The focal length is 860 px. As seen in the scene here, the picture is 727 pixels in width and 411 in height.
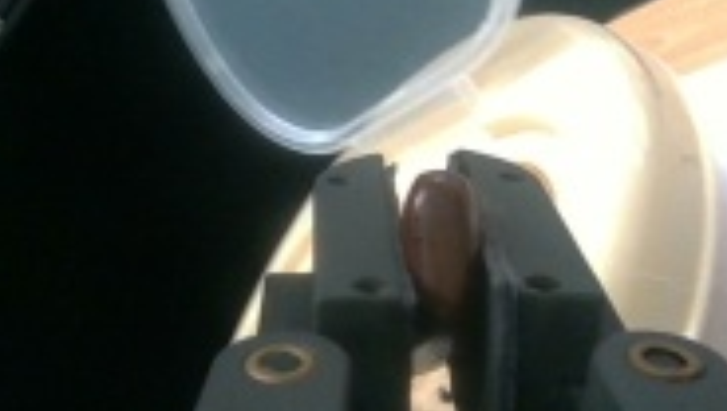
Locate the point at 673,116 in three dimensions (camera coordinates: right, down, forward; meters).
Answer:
(0.069, -0.020, 0.193)

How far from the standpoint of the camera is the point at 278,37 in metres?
0.300

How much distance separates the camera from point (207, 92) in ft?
4.339

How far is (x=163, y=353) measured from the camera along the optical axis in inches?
49.10

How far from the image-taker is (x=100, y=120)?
123.1cm

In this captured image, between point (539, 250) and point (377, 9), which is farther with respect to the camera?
point (377, 9)

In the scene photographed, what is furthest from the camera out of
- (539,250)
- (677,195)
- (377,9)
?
(377,9)

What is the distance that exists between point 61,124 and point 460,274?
3.938 feet

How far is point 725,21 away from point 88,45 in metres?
0.989

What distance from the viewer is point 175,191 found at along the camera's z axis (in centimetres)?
127.7

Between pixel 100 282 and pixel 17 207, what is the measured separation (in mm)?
154

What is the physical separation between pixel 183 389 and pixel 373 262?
123.4 cm

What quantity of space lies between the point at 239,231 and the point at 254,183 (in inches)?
3.14

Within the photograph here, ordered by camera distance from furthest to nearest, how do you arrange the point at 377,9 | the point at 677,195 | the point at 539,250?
the point at 377,9
the point at 677,195
the point at 539,250

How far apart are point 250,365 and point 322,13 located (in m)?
0.219

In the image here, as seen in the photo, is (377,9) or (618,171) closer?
(618,171)

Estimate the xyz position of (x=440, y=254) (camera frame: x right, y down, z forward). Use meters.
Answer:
(0.008, 0.005, 0.092)

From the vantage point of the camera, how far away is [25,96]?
3.875ft

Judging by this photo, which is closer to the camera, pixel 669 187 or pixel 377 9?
pixel 669 187

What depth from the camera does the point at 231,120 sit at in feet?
4.390

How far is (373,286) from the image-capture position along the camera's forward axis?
8.2 cm

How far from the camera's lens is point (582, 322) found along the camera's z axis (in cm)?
7.9

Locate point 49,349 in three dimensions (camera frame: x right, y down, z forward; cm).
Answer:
(-42.8, 19.6, 116.2)
